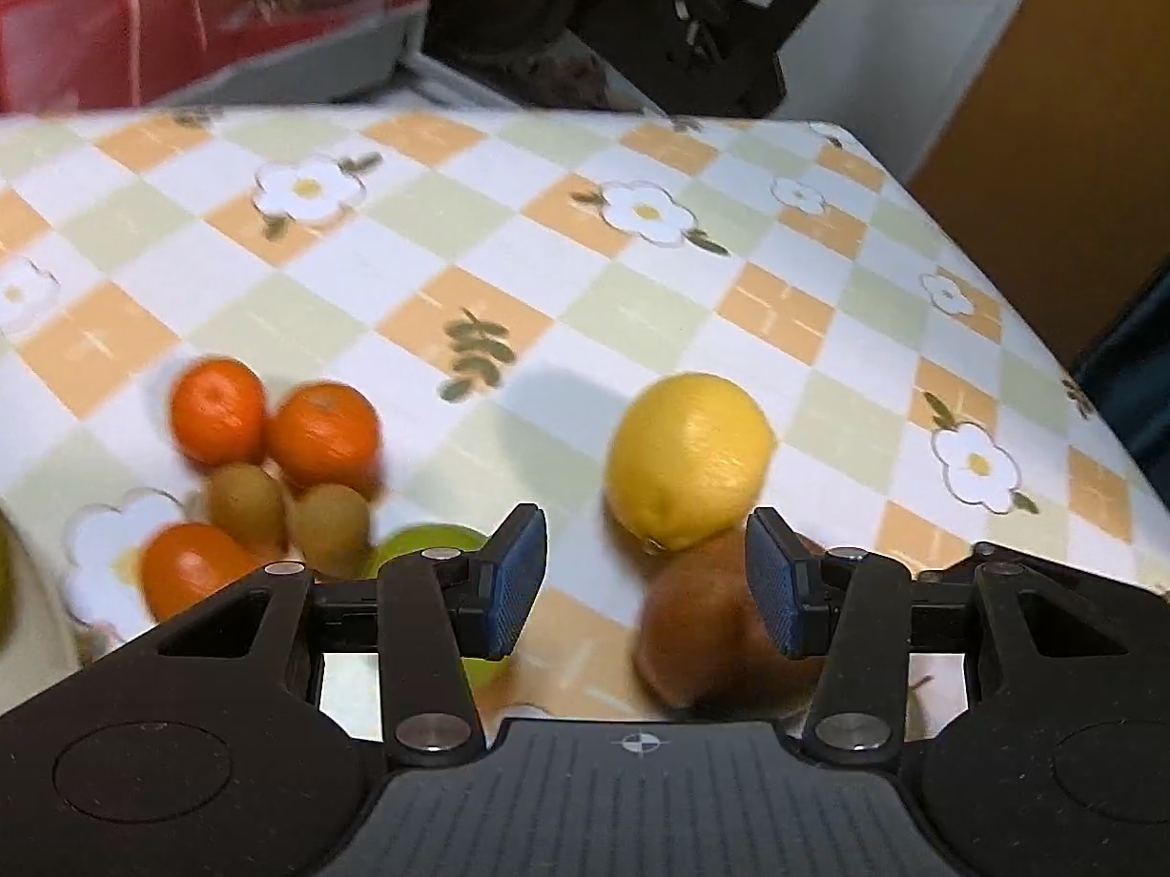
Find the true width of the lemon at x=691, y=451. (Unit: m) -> 0.05 m
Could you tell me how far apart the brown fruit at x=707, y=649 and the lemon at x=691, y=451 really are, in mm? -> 65 mm
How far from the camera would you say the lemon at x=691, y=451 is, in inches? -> 9 in
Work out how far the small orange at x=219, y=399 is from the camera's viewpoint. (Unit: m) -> 0.20 m
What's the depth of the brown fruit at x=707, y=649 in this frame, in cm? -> 18 cm
